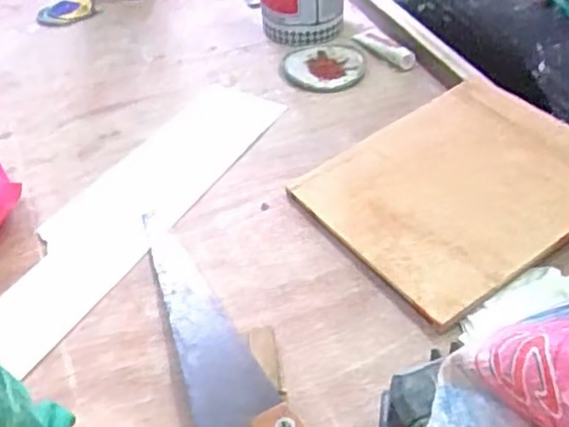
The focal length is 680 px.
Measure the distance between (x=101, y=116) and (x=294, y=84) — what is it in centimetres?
34.4

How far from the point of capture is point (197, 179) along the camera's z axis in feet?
3.34

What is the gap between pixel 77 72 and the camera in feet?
4.27

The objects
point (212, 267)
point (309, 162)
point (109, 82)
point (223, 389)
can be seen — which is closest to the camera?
point (223, 389)

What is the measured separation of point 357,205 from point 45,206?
0.46m

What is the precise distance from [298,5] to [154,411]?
0.86 m

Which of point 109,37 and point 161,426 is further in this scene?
point 109,37

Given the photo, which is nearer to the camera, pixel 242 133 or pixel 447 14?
pixel 242 133

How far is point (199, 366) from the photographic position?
0.74 meters

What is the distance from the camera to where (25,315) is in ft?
2.85

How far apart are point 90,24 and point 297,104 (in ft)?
1.76

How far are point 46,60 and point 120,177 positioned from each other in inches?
17.40

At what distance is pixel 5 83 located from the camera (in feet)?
4.16

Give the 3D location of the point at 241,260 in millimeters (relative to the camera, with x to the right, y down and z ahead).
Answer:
(-57, 63, 896)

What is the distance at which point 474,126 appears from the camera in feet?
3.34

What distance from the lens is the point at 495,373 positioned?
0.47 m

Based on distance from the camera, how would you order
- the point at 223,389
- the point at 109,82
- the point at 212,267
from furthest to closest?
1. the point at 109,82
2. the point at 212,267
3. the point at 223,389

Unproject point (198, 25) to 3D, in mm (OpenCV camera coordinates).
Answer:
(-178, -389, 1406)

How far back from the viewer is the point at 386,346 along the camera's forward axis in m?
0.78

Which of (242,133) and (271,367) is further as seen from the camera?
(242,133)

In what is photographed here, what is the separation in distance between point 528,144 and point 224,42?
654mm

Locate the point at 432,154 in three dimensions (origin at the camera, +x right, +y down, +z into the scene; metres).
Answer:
(0.216, -0.086, 0.980)

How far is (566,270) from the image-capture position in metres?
0.87
